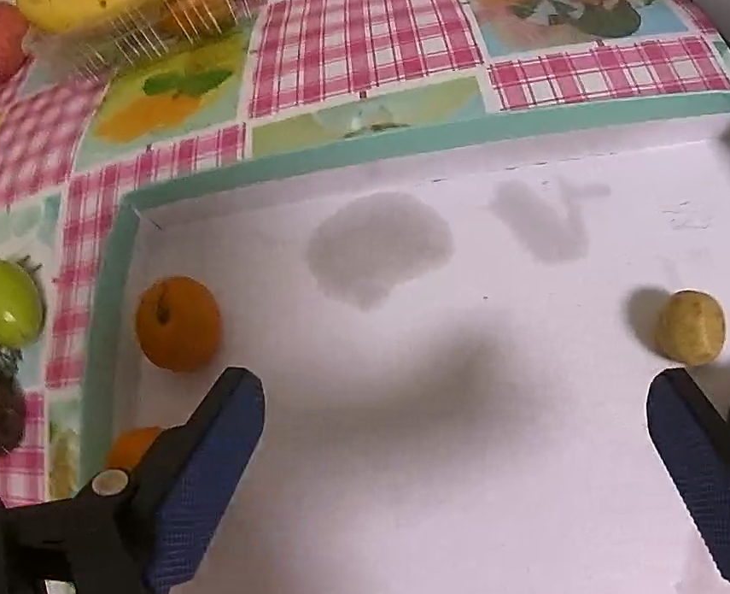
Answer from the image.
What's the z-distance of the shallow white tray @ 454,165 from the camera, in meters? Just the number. 0.209
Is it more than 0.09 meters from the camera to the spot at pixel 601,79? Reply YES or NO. YES
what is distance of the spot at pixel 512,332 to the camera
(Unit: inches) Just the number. 7.2
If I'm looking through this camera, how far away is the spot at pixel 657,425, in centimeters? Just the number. 9.5
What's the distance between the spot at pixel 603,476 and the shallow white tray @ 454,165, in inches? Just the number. 5.3
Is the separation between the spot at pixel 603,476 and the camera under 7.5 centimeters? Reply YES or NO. NO
